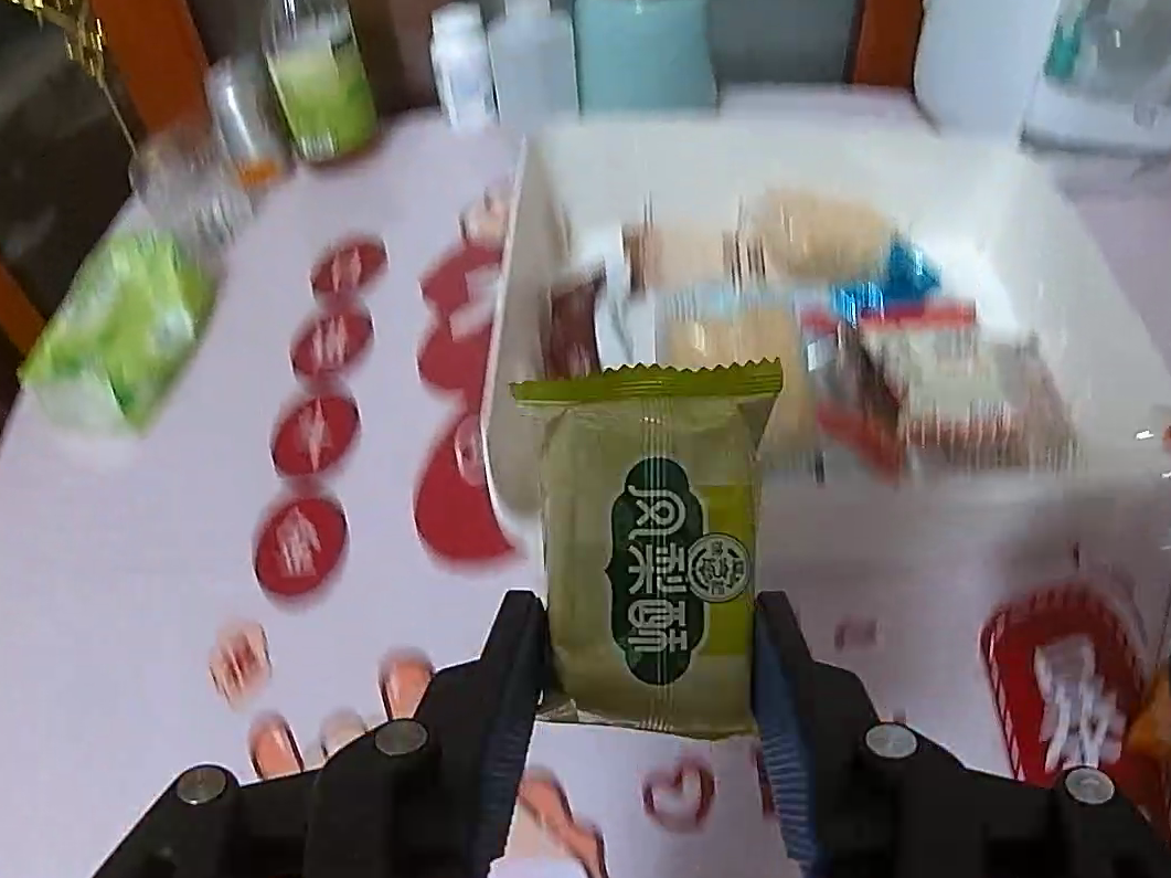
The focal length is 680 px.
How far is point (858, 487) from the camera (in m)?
0.231
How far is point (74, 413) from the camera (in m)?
0.345
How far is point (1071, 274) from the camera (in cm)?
32.7
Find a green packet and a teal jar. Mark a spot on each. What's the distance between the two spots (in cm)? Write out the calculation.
Green packet: at (648, 456), depth ≈ 10.7 cm
Teal jar: at (641, 3), depth ≈ 39.9 cm
Gap in the image plane ≈ 30.3 cm
Depth gap = 39.9 - 10.7 = 29.2 cm
Straight-line distance = √(gap in the image plane² + depth gap²) = √(30.3² + 29.2²) = 42.1 cm
